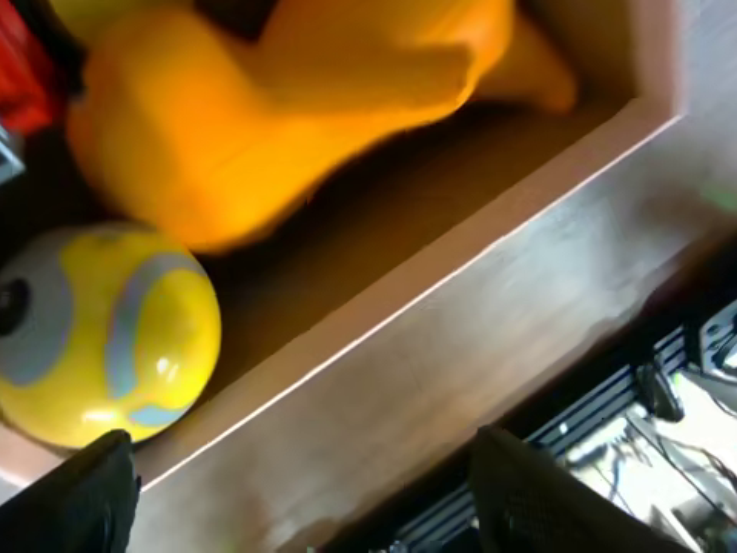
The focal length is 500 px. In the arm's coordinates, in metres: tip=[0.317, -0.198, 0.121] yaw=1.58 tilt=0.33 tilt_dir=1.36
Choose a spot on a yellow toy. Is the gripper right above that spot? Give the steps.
Yellow toy: pixel (97, 335)
Spot straight below the gripper: (206, 204)
Gap right in the picture ≈ -0.036 m
Gap up in the picture ≈ 0.013 m (measured parallel to the ground, though from here the point appears below the landing spot)
Picture right, in the arm's axes = (cos(yaw), sin(yaw)) = (cos(1.58), sin(1.58)) = (-0.009, 1.000)
Picture up, in the arm's axes = (-sin(yaw), cos(yaw)) = (-1.000, -0.009)
Move = gap right × picture right + gap up × picture up = -0.036 × (-0.009, 1.000) + 0.013 × (-1.000, -0.009) = (-0.013, -0.036) m
New position = tip + move = (0.317, -0.198) + (-0.013, -0.036) = (0.304, -0.234) m
Distance to move = √((-0.013)² + (-0.036)²) = 0.038 m
Lined up (within 0.02 m)? 0.038 ≥ 0.02, so no
